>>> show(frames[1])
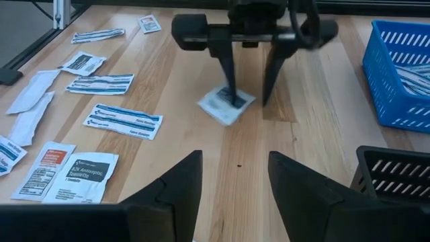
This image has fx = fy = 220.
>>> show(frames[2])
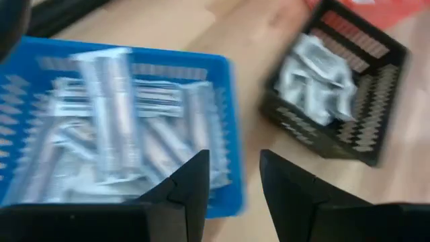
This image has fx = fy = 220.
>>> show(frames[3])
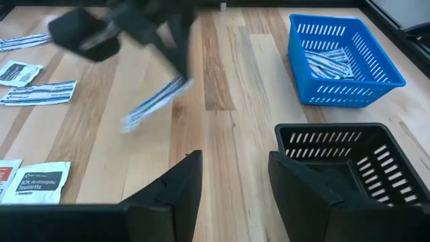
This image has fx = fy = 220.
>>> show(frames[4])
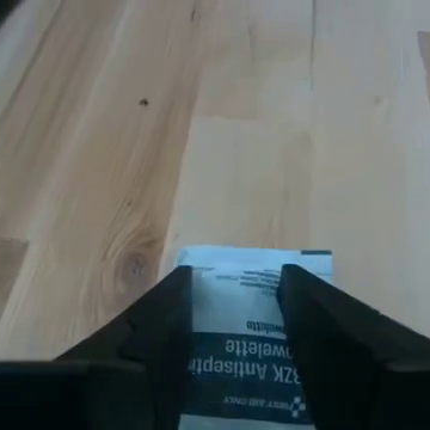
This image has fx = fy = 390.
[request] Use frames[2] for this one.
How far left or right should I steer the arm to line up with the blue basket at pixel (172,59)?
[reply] Left 4.2 centimeters
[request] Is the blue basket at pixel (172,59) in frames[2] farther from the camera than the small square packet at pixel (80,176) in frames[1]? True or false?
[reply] False
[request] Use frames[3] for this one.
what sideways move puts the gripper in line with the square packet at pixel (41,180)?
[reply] Left 18.8 centimeters
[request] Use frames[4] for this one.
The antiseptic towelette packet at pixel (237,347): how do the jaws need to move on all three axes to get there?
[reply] Left 0.2 centimeters, down 0.9 centimeters, back 1.5 centimeters
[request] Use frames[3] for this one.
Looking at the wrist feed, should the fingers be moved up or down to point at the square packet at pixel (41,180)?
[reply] Down
